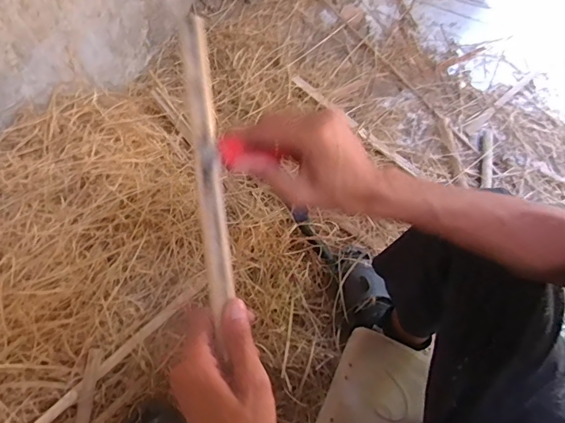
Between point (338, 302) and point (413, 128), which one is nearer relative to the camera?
point (338, 302)

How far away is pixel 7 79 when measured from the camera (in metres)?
0.79

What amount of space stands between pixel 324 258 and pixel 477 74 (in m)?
0.70

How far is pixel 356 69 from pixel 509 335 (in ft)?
2.84

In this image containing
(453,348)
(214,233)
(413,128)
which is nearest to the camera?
(214,233)

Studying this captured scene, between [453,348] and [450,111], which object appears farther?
[450,111]

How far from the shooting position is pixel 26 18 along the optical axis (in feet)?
2.56

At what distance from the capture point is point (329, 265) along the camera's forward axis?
3.083 ft

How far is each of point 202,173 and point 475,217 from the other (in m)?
0.26

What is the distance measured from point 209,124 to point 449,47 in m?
1.12

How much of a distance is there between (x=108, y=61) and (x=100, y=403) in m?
0.76

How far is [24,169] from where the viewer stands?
2.531 feet

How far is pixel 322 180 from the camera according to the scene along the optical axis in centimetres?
37.0

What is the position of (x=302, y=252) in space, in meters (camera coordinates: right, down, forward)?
(0.042, 0.087, 0.931)

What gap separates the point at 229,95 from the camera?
1.14 metres

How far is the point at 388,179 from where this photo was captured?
0.40 meters

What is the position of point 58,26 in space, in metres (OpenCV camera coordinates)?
(-0.467, -0.387, 0.856)

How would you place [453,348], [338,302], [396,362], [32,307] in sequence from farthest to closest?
[338,302] → [32,307] → [396,362] → [453,348]

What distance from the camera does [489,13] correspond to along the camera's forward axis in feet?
4.20

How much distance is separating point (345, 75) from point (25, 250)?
2.944 ft

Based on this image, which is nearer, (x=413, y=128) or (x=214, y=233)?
(x=214, y=233)

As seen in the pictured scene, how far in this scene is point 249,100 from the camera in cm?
110.1

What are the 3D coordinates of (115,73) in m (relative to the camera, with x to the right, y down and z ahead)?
(-0.422, -0.349, 1.046)
